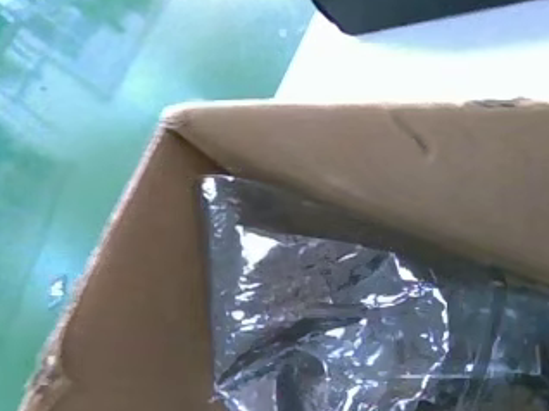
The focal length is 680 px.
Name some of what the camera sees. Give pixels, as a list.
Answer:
- packaging (356, 361)

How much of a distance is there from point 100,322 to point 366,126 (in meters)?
0.124

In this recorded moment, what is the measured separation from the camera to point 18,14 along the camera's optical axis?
400.0 centimetres

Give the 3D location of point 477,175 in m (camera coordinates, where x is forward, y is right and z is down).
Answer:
(0.193, 0.057, -0.008)

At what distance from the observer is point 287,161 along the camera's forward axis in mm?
250

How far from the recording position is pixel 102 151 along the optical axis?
2.548 meters

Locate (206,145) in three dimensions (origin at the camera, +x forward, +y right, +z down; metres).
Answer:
(0.270, -0.027, -0.023)

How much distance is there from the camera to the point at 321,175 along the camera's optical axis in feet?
0.810

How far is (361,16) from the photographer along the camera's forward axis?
473mm

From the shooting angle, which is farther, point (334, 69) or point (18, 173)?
point (18, 173)

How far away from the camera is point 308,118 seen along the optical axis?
0.696 ft

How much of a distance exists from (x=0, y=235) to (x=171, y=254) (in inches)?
107.04

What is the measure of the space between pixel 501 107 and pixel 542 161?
2.1cm

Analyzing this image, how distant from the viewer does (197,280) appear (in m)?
0.280

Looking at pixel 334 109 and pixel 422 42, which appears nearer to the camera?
pixel 334 109

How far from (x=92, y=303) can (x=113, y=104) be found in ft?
8.297

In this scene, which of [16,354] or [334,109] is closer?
[334,109]

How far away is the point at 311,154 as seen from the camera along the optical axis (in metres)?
0.234
